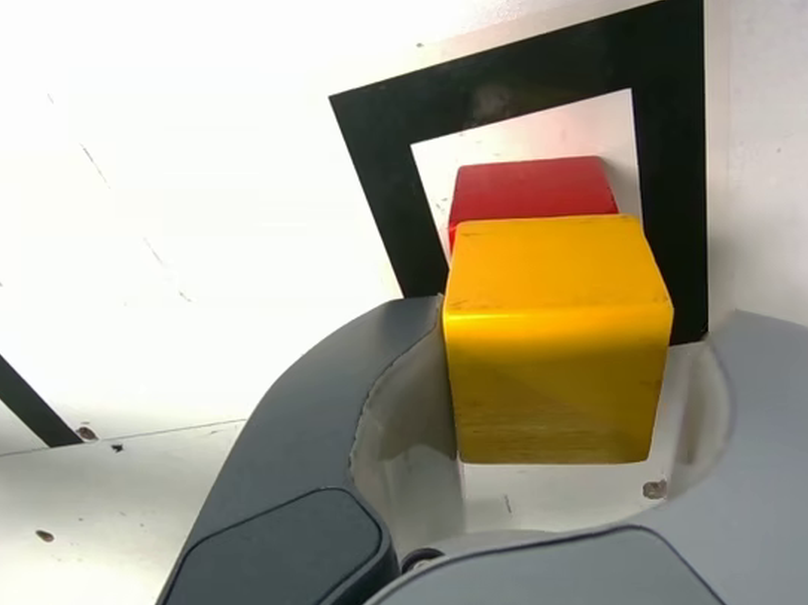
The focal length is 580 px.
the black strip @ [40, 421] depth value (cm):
25.6
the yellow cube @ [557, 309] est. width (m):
0.038
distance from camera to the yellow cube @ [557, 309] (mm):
99
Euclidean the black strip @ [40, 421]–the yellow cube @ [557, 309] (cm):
25.6
